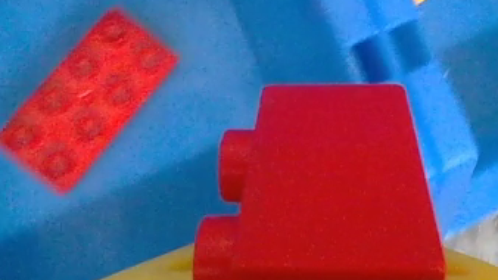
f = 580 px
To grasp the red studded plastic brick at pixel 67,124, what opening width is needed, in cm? Something like 3.2 cm.
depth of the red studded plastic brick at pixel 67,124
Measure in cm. 20.5 cm.
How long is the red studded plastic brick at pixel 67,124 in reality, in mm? It comes to about 63 mm.
